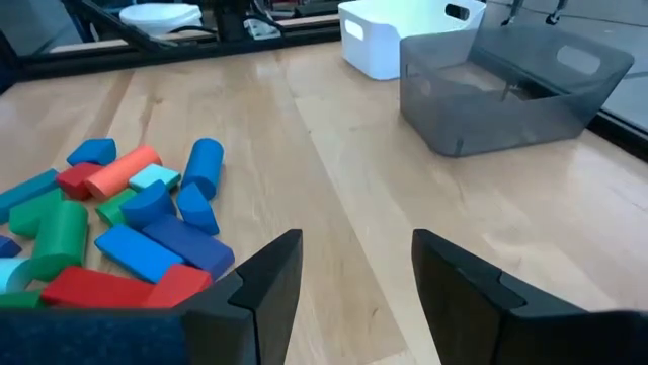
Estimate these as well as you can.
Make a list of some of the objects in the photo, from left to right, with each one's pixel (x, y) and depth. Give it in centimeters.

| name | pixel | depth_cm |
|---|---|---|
| blue wooden block | [8, 248] | 25.5 |
| light blue block | [14, 273] | 22.7 |
| green wooden block | [24, 218] | 26.7 |
| blue wooden block | [45, 181] | 30.7 |
| red wooden block | [71, 180] | 29.8 |
| red wooden block | [78, 287] | 21.8 |
| blue wooden block | [101, 151] | 33.4 |
| green wooden block | [109, 212] | 27.0 |
| orange wooden cylinder | [113, 178] | 29.6 |
| blue wooden block | [147, 260] | 23.8 |
| light blue block | [151, 173] | 30.7 |
| blue wooden block | [154, 202] | 26.1 |
| red wooden block | [179, 282] | 21.5 |
| blue wooden block | [195, 210] | 25.4 |
| blue wooden block | [197, 248] | 24.5 |
| blue wooden block | [203, 169] | 29.6 |
| white plastic container | [372, 30] | 43.0 |
| gray plastic bin | [476, 137] | 31.8 |

